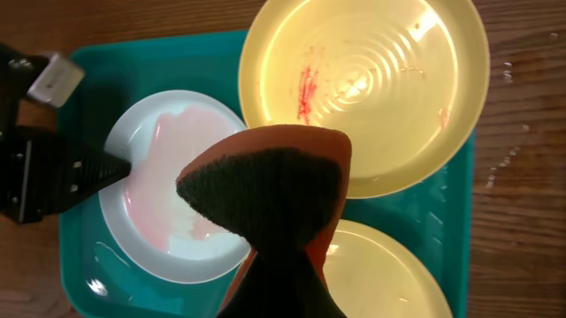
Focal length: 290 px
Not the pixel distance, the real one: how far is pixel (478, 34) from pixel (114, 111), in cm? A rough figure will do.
34 cm
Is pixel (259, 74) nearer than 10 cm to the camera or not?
no
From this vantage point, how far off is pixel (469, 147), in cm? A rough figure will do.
23 cm
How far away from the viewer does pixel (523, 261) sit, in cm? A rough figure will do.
23 cm
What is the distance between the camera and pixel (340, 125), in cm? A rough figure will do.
25 cm
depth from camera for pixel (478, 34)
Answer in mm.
196 mm
